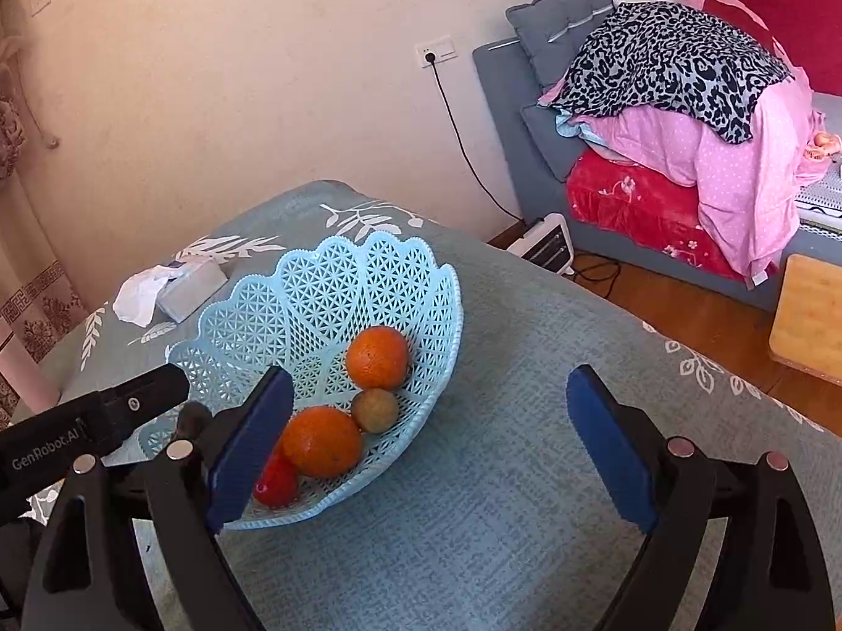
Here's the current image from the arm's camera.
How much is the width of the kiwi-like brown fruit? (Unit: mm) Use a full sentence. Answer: The estimated width of the kiwi-like brown fruit is 25 millimeters.
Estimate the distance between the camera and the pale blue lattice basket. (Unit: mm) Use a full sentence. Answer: From the viewpoint of this photo, the pale blue lattice basket is 282 millimeters away.
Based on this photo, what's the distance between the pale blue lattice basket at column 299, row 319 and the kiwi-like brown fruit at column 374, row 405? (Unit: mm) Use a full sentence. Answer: As the crow flies, the pale blue lattice basket at column 299, row 319 to the kiwi-like brown fruit at column 374, row 405 is 127 millimeters.
